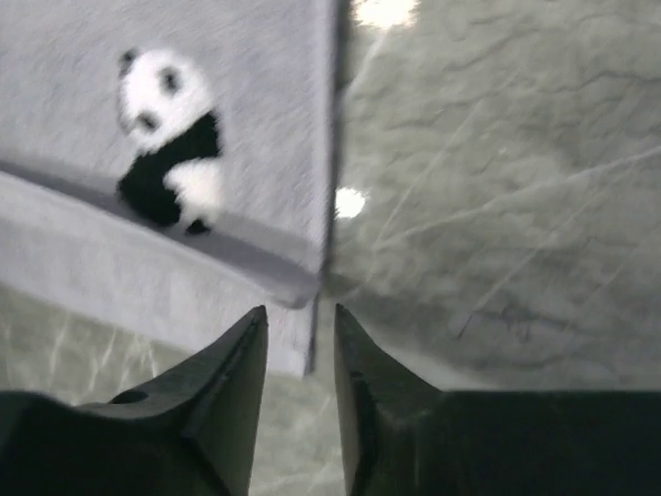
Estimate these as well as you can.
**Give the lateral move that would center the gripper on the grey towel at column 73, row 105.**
Should be 0.095 m to the left.

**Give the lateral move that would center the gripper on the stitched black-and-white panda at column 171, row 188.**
Should be 0.052 m to the left.

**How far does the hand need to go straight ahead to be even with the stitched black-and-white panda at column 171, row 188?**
0.052 m or so.

